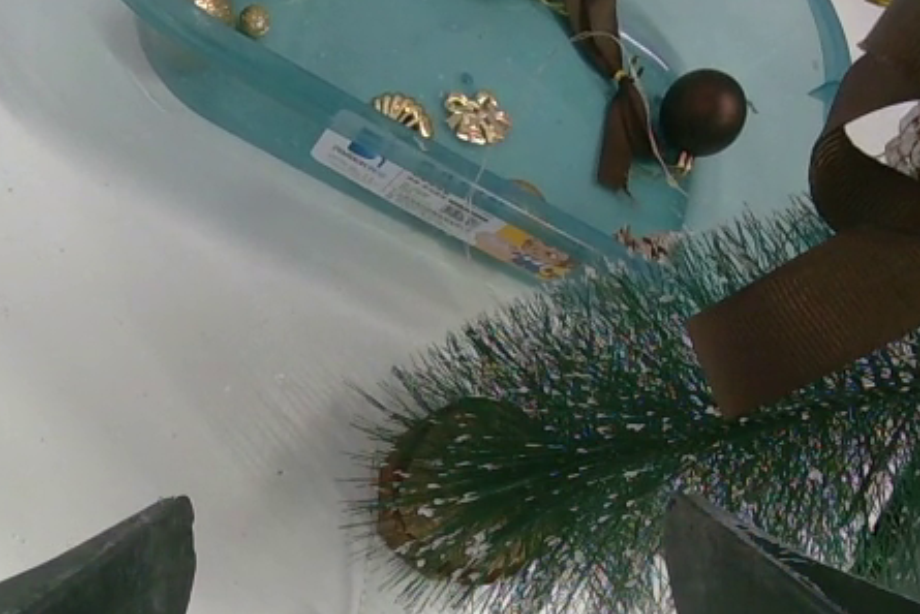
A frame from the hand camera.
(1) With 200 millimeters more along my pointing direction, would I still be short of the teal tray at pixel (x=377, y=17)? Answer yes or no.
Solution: Yes
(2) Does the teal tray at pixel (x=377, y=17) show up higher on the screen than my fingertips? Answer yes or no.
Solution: Yes.
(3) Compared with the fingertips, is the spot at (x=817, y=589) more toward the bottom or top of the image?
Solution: The spot at (x=817, y=589) is nearer the bottom of the image than the fingertips.
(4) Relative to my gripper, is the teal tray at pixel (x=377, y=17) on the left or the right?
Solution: That's left.
